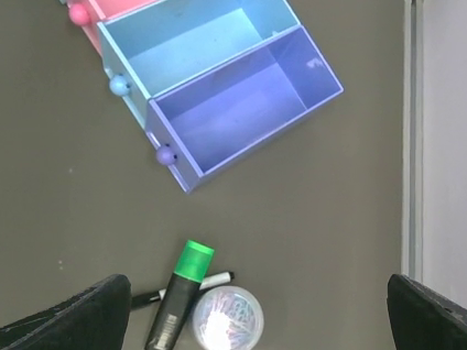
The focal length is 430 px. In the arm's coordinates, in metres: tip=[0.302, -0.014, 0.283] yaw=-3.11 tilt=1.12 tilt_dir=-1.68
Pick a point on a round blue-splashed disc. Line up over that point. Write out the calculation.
Round blue-splashed disc: pixel (228, 316)
Spot straight below the gripper: (179, 306)
Gap right in the image ≈ 0.038 m
Gap up in the image ≈ -0.009 m
Image right, in the arm's axes = (cos(yaw), sin(yaw)) = (cos(-3.11), sin(-3.11)) = (-1.000, -0.032)
Image up, in the arm's axes = (-sin(yaw), cos(yaw)) = (0.032, -1.000)
Move = gap right × image right + gap up × image up = 0.038 × (-1.000, -0.032) + (-0.009) × (0.032, -1.000) = (-0.038, 0.008) m
New position = tip + move = (0.302, -0.014) + (-0.038, 0.008) = (0.264, -0.006) m
Length of the move = √((-0.038)² + 0.008²) = 0.039 m
Lined up already (within 0.02 m)? 0.039 ≥ 0.02, so no
